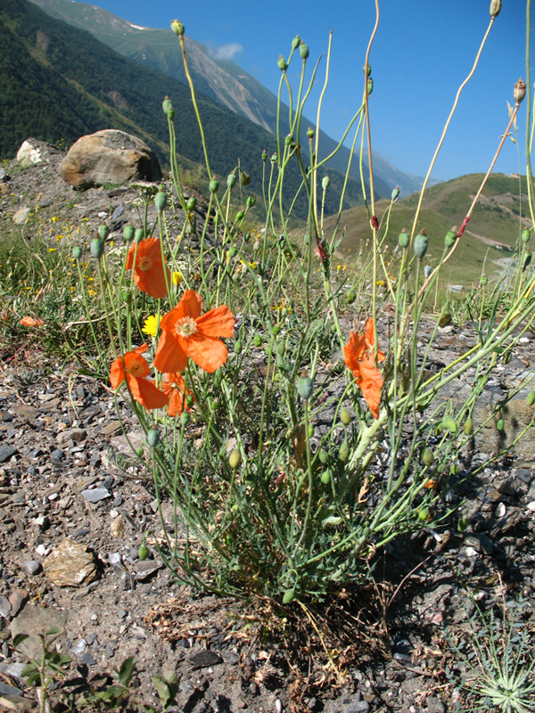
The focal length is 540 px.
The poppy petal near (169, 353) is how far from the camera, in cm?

31.5

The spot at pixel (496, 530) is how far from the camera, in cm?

41.6

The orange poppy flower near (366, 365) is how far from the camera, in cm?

31.6

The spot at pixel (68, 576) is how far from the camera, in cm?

39.0

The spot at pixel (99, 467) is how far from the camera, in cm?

45.8

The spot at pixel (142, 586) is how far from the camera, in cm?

39.4

